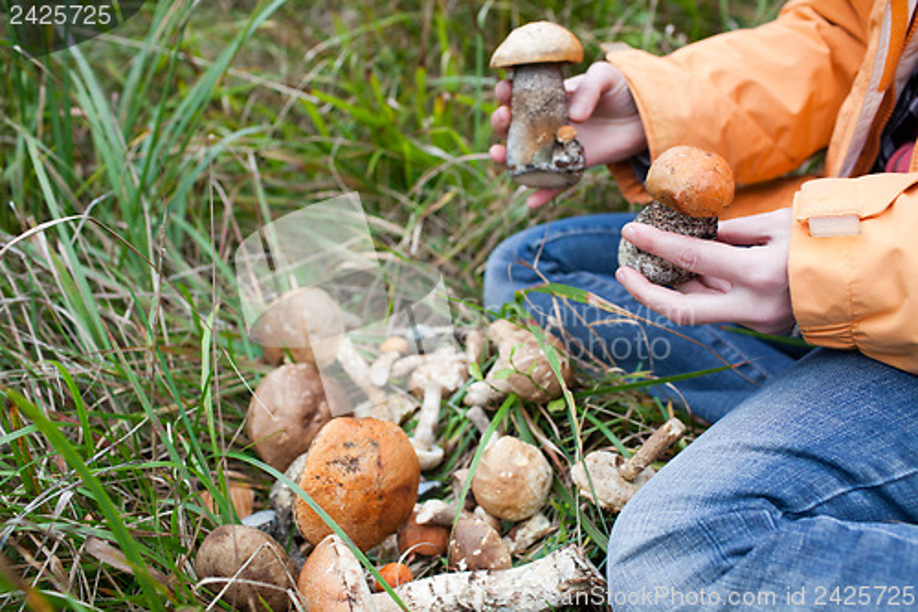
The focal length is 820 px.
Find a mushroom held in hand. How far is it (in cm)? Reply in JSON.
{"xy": [540, 105], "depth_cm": 67.7}
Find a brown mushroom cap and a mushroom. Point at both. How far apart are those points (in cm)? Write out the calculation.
Brown mushroom cap: pixel (358, 480), depth ≈ 55.4 cm
Mushroom: pixel (456, 587), depth ≈ 54.6 cm
Difference in the image plane ≈ 9.6 cm
Depth difference = 55.4 - 54.6 = 0.8 cm
Total distance = √(difference in the image plane² + depth difference²) = √(9.6² + 0.8²) = 9.6 cm
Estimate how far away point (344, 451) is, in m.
0.562
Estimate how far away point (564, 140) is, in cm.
67.1
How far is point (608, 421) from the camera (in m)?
0.701
